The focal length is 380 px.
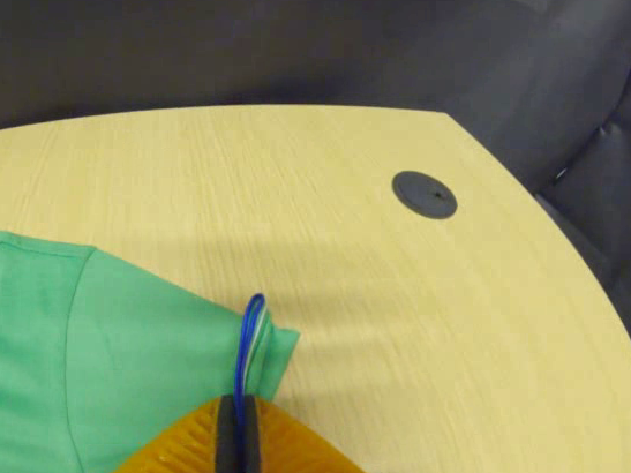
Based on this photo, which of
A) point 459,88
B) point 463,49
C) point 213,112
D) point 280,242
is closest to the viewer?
point 280,242

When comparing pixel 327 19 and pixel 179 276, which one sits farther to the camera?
pixel 327 19

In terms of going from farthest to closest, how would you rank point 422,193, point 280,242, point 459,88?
point 459,88, point 422,193, point 280,242

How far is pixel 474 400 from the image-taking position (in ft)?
0.524

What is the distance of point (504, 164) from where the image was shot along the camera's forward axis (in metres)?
0.520

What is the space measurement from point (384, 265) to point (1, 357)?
21.0 centimetres

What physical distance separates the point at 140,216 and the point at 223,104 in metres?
0.182

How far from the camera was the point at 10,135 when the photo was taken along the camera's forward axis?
0.748 feet

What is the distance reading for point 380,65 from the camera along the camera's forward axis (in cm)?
34.3

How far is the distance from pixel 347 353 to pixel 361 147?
0.207 m

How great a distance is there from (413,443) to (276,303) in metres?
0.103

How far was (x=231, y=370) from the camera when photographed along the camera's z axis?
14.9cm

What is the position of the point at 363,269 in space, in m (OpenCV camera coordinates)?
(0.028, 0.021, 0.209)

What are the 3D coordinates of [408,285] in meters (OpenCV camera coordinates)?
(0.055, 0.031, 0.207)

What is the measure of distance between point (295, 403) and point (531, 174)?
0.612m

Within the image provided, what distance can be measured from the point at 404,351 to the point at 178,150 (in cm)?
21.6

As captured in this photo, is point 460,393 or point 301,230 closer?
point 460,393

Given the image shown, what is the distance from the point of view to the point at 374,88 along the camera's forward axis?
0.369 metres

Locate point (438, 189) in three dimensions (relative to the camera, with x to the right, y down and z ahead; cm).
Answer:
(10.1, -4.2, 28.7)

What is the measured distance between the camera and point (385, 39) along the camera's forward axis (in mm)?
317

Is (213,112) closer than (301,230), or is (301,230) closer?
(301,230)

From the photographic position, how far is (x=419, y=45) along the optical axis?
332 millimetres

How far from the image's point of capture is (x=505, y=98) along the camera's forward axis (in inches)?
16.37
